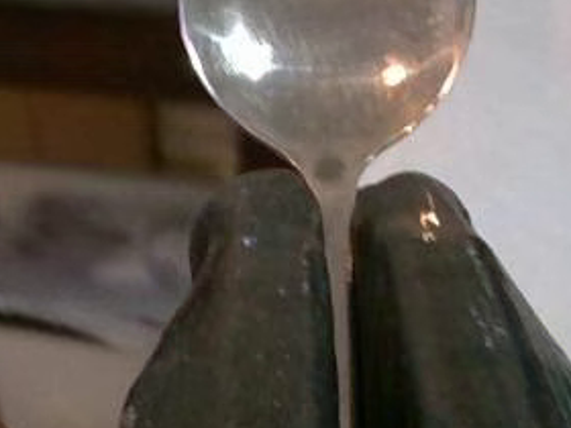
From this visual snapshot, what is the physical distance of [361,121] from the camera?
4.34 inches

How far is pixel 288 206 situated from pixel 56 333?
90.8cm

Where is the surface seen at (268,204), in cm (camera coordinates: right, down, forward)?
(-0.2, -0.1, 9.2)

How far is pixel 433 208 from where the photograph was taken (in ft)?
0.29

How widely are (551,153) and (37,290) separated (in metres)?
0.75

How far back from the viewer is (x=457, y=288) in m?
0.07

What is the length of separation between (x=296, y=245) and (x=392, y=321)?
0.043 feet

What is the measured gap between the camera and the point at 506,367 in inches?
2.54

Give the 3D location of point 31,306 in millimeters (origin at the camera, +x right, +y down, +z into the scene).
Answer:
(-290, 105, 932)

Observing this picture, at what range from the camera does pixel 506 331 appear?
2.67 inches

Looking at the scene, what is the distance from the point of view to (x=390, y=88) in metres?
0.11

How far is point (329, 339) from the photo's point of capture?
0.07 metres

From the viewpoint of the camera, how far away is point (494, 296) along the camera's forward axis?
7.1 cm

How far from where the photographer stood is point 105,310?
0.92 meters

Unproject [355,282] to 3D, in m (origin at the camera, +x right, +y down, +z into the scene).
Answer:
(0.007, 0.007, 0.083)
